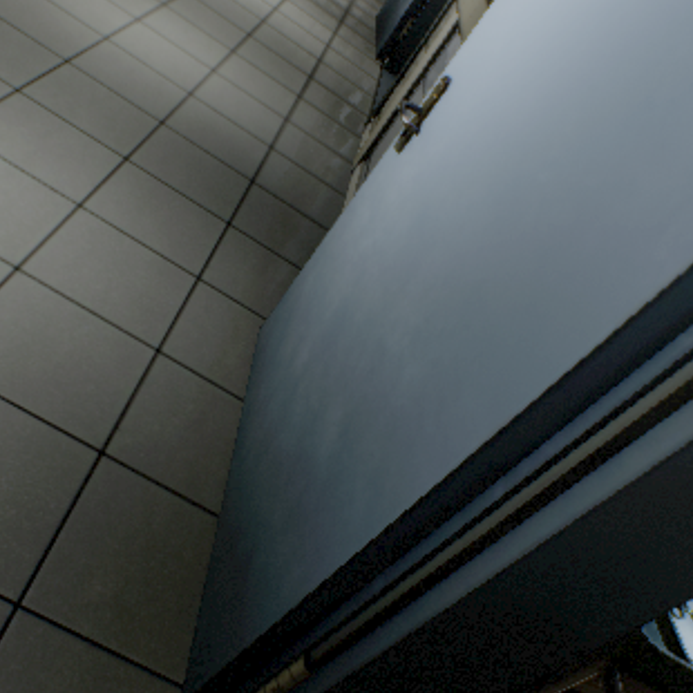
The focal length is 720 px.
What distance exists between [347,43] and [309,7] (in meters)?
0.52

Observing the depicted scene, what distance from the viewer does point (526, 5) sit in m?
1.75

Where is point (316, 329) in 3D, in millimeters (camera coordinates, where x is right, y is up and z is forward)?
(-92, 38, 1946)

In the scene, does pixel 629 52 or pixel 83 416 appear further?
pixel 83 416

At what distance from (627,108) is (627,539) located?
1.99 feet

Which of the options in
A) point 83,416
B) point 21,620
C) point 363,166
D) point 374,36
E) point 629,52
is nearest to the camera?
point 629,52

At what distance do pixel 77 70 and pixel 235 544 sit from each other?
101 inches

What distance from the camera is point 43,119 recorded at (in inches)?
111

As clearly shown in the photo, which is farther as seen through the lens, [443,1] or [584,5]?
[443,1]

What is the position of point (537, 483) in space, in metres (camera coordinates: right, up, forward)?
(0.24, -0.18, 0.96)

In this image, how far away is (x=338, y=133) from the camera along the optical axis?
471cm

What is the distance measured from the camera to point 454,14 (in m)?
4.05

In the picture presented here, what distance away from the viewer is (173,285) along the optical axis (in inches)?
100

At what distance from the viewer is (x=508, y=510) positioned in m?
0.97

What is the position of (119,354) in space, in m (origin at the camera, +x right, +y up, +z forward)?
(-0.71, -0.03, 2.14)

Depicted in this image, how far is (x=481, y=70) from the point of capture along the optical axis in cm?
180

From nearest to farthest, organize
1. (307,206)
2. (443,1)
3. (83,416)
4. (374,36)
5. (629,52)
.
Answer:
1. (629,52)
2. (83,416)
3. (307,206)
4. (443,1)
5. (374,36)

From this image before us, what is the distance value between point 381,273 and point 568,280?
73 cm

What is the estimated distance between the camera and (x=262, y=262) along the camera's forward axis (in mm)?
3029

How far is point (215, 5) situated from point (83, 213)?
318 centimetres

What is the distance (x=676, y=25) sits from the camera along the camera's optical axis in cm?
111

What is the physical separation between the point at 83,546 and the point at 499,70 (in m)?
1.43

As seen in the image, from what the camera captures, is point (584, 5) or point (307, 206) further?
point (307, 206)
